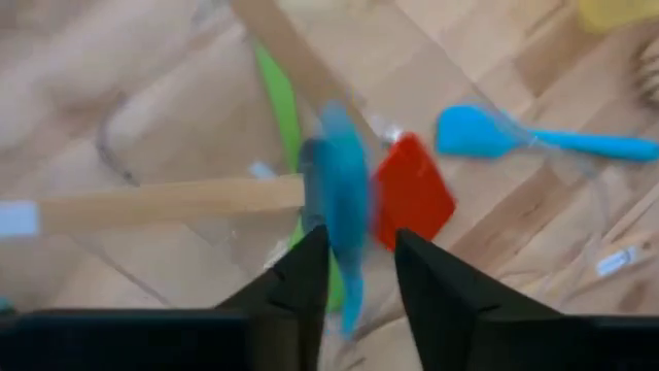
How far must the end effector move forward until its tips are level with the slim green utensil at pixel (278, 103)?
14.2 centimeters
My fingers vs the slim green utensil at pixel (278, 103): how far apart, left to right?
4.8 centimeters left
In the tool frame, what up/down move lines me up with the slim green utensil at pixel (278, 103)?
3.2 centimeters up
